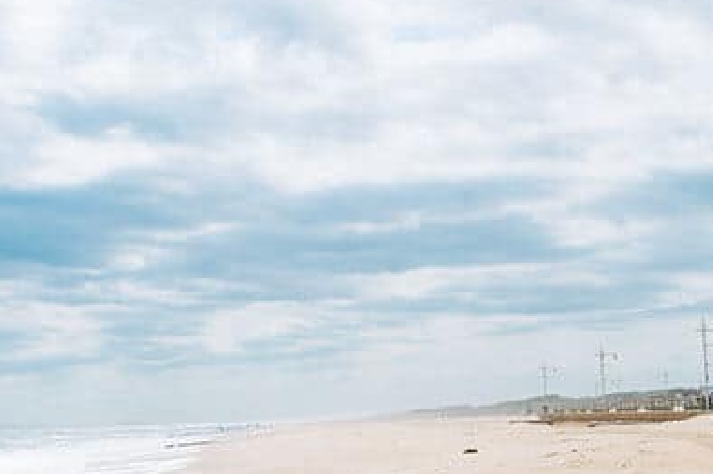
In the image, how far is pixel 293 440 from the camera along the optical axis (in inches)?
2809

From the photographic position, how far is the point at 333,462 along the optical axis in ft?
131

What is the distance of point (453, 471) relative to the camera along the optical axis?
80.8 ft

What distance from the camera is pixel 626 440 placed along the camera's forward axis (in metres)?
29.3

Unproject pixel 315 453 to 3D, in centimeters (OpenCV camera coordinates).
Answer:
(-192, 1023, 4926)

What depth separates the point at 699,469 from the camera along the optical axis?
62.2 ft

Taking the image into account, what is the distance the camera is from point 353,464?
36735 millimetres

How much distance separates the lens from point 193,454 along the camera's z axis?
187 ft

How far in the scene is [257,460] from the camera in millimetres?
45479

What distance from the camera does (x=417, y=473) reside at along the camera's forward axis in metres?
25.6

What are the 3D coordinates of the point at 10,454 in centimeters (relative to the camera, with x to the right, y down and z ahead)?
(-2066, 1315, 6415)
